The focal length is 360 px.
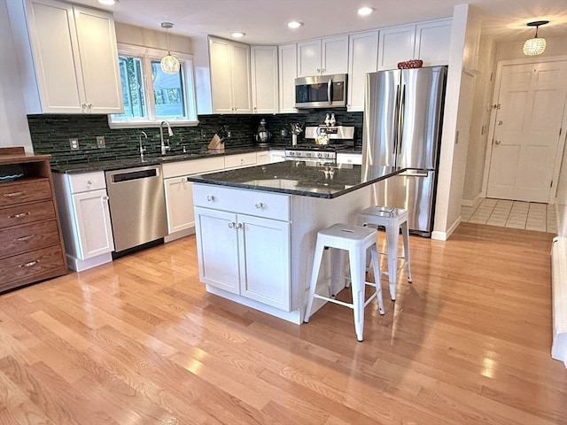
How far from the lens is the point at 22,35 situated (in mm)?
2916

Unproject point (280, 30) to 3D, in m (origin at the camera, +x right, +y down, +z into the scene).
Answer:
(-0.04, -2.06, 4.11)

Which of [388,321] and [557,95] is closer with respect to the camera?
[388,321]

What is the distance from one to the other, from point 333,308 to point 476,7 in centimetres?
304

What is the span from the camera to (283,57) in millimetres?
4895

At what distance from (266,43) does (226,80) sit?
78 centimetres

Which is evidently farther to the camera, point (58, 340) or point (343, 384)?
point (58, 340)

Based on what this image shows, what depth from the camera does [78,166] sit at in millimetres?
3203

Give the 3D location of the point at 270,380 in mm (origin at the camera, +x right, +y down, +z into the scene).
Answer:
(-65, 845, 1831)

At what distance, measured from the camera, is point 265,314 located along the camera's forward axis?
246cm

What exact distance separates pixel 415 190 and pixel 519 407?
2545 millimetres

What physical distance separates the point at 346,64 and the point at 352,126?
81cm

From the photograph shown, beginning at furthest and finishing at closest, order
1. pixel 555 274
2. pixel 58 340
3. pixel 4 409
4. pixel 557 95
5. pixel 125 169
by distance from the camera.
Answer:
pixel 557 95, pixel 125 169, pixel 555 274, pixel 58 340, pixel 4 409

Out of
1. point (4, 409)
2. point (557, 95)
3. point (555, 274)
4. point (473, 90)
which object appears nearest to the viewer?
point (4, 409)

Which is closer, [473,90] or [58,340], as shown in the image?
[58,340]

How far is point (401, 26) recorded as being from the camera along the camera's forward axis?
3920 millimetres

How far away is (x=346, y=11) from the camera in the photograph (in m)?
3.38

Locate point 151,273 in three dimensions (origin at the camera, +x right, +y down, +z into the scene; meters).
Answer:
(-1.15, 0.53, 3.17)

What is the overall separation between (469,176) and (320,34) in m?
2.91

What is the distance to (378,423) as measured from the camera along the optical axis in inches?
61.3

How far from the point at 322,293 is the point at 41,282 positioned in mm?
2318

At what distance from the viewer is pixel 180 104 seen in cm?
455

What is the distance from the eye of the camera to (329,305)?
256cm
